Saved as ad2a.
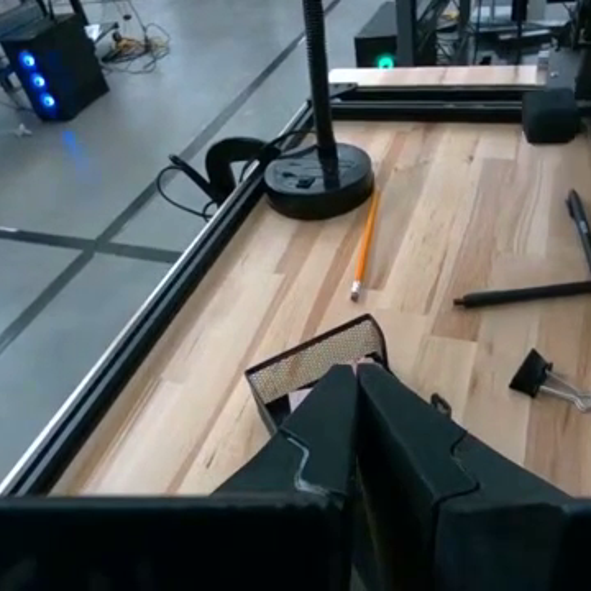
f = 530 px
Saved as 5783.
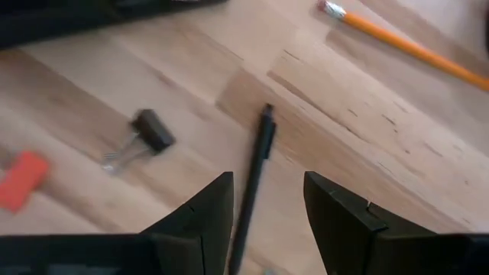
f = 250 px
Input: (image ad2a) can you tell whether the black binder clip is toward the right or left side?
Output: Right.
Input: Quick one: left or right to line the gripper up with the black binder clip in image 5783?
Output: Left.
